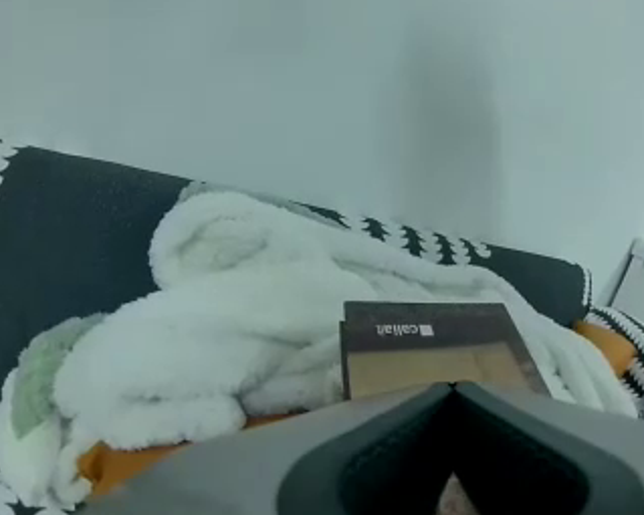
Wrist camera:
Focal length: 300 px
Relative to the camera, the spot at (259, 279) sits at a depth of 0.28 metres.
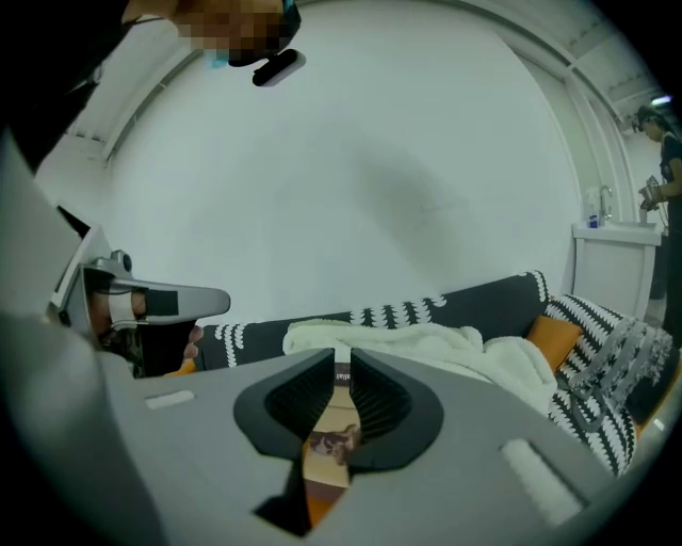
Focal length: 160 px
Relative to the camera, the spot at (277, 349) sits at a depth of 0.48 metres.
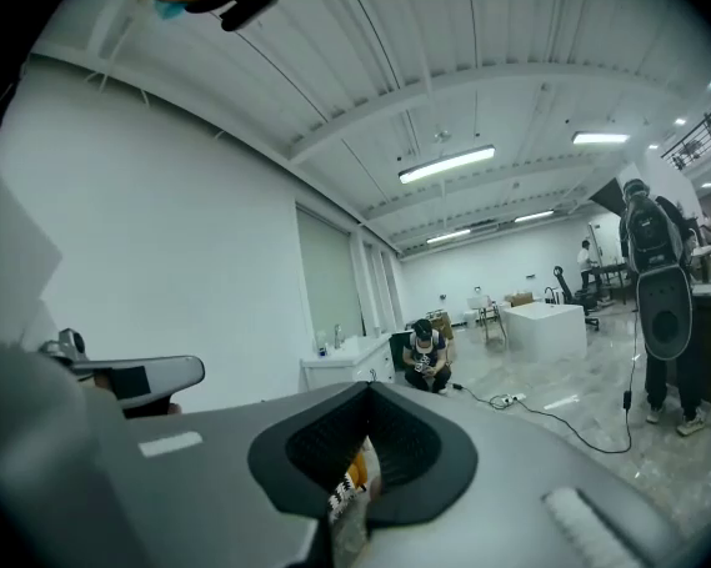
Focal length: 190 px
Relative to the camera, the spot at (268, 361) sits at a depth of 1.21 metres.
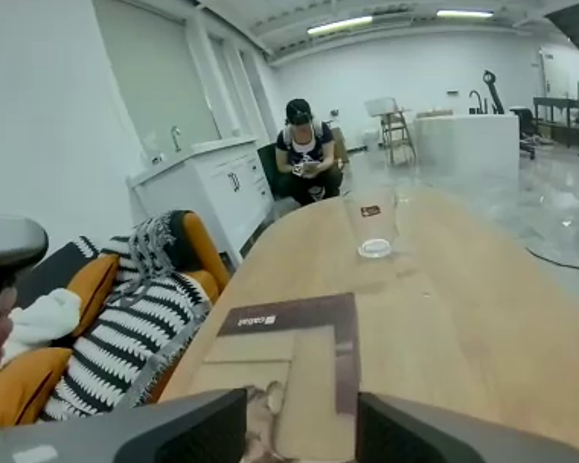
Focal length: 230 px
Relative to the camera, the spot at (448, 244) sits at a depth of 0.31 metres.
